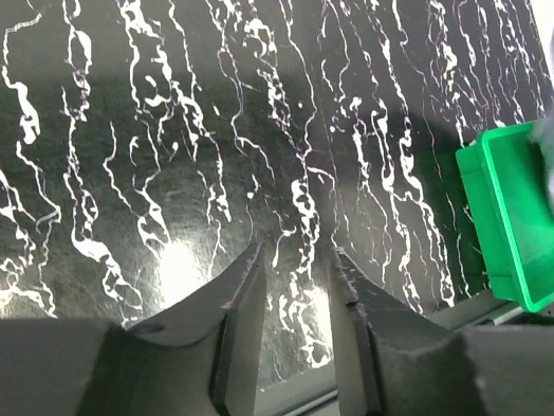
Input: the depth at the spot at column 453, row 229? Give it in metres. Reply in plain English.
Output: The spot at column 453, row 229 appears at a camera distance of 0.559 metres.
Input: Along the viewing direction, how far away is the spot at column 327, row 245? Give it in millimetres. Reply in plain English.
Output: The z-distance from the camera to the spot at column 327, row 245 is 471 millimetres.
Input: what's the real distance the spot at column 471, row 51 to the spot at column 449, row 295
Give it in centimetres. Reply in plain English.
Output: The Euclidean distance from the spot at column 471, row 51 to the spot at column 449, row 295 measures 38.1 centimetres.
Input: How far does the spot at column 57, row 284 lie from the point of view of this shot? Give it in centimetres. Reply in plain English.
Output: From the viewpoint of this photo, the spot at column 57, row 284 is 35.6 centimetres away.
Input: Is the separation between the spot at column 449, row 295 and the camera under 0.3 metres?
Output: no
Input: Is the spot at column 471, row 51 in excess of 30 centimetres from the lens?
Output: yes
